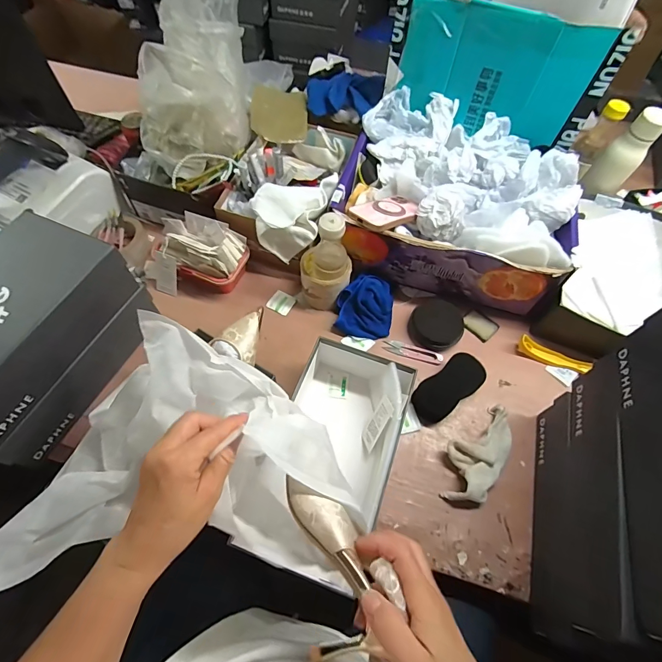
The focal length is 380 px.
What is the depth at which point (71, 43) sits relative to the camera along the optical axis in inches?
58.50

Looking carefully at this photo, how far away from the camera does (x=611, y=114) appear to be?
721 millimetres

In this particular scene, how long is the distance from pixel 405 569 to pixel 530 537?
0.329m

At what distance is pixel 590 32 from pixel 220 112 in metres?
0.582

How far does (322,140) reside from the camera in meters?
0.781

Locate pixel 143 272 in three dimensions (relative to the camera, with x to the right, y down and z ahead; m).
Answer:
(-0.358, -0.111, 0.718)

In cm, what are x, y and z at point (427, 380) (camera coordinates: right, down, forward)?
(15.7, 8.1, 61.3)

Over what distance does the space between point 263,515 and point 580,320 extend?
65.1 centimetres

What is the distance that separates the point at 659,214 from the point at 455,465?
2.016ft

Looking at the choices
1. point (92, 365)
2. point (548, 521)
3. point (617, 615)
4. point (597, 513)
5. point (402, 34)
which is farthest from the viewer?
point (402, 34)

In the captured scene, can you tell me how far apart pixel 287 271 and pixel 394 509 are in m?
0.439

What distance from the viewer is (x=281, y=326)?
682 millimetres

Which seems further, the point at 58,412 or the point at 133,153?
the point at 133,153

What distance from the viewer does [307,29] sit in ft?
2.793

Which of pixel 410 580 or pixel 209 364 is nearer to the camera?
pixel 410 580

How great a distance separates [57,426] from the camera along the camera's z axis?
55.0 centimetres

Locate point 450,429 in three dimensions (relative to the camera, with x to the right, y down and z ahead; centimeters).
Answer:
(19.0, 15.7, 60.0)

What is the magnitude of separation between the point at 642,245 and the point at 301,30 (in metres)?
0.847

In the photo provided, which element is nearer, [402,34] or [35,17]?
[402,34]

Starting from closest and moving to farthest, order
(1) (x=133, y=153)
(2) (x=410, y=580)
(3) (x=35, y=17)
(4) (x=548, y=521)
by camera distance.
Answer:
(2) (x=410, y=580)
(4) (x=548, y=521)
(1) (x=133, y=153)
(3) (x=35, y=17)

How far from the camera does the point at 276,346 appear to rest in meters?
0.659

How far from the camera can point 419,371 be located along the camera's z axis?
0.633 m

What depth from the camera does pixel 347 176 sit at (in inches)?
26.20
